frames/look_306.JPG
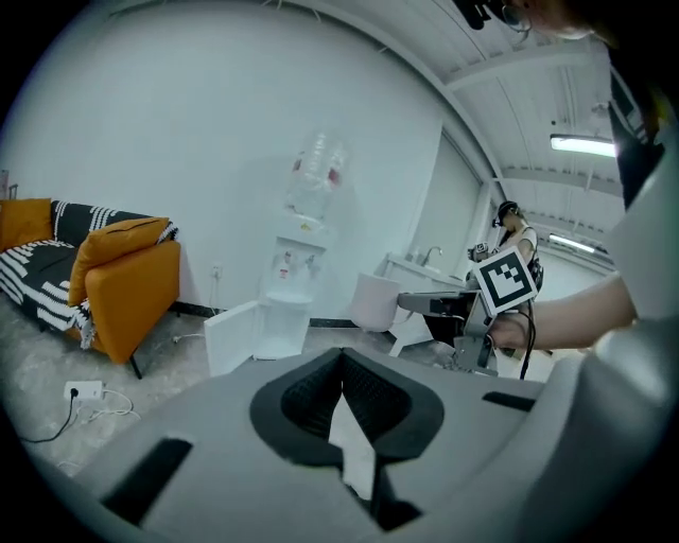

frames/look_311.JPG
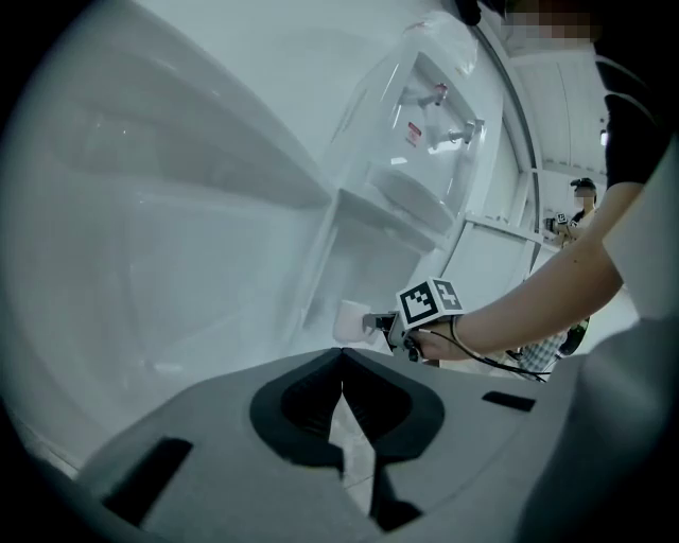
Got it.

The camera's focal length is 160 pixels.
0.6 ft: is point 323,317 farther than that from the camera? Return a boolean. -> true
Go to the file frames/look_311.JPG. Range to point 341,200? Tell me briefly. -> 0.7 ft or so.
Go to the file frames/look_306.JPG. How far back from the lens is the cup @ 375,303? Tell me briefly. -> Around 0.8 ft.
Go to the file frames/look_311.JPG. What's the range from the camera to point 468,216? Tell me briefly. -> 2.8 ft from the camera.
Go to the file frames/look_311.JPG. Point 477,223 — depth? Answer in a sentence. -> Point 477,223 sits about 2.7 ft away.
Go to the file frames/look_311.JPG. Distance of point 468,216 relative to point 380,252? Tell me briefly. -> About 3.3 ft, straight-line.
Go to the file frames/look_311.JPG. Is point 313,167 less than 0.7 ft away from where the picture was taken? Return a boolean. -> true
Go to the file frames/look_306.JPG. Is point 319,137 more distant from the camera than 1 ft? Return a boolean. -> true
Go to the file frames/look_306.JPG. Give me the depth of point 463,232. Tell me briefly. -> Around 7.0 ft.
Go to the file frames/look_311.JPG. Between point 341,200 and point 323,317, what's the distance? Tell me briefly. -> 0.8 ft
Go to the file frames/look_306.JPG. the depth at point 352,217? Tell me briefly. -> About 3.8 ft.
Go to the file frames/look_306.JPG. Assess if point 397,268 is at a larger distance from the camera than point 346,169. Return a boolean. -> true
